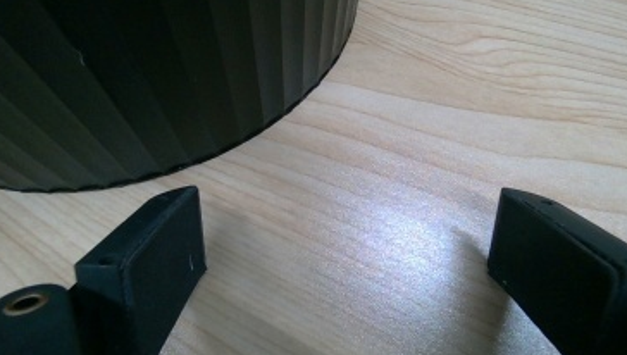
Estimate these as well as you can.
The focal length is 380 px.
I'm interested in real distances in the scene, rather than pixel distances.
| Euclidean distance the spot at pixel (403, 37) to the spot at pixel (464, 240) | 83 mm |
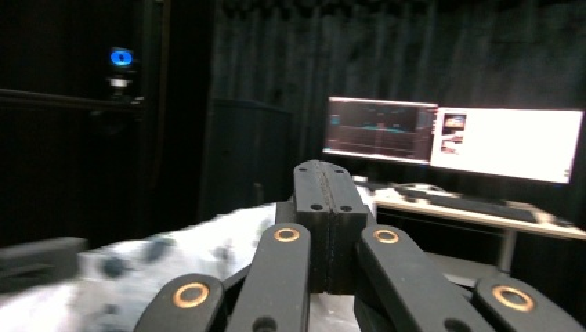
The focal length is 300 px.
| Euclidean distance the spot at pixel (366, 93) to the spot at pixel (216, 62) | 1201 mm |
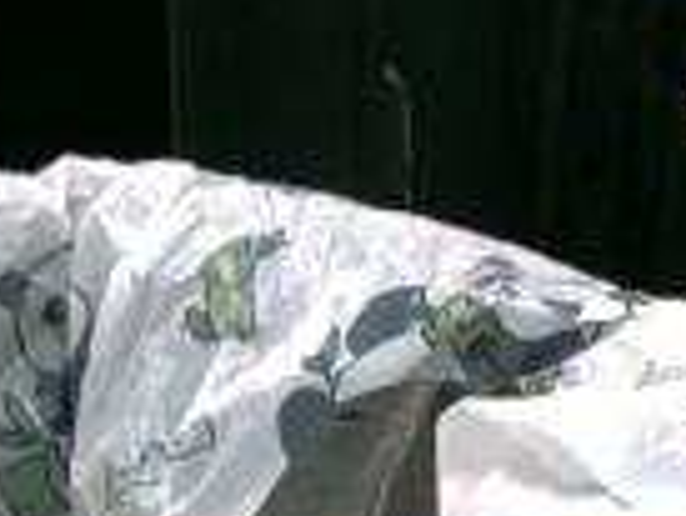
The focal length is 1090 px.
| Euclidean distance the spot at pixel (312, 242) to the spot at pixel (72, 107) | 1344 mm |
